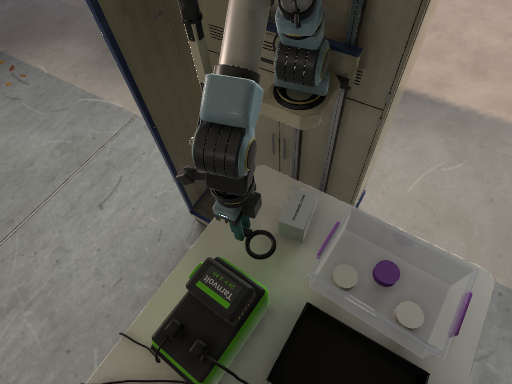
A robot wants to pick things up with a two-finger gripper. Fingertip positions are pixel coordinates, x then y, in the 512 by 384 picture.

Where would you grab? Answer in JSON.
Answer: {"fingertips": [[282, 208], [315, 220]]}

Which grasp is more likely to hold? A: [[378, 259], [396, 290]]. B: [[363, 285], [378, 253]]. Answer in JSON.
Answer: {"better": "A", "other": "slips"}

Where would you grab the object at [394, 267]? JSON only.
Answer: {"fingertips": [[370, 263], [399, 287]]}

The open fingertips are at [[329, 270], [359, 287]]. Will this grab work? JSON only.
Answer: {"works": true}

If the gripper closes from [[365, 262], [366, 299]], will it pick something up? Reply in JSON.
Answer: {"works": false, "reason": "misses"}

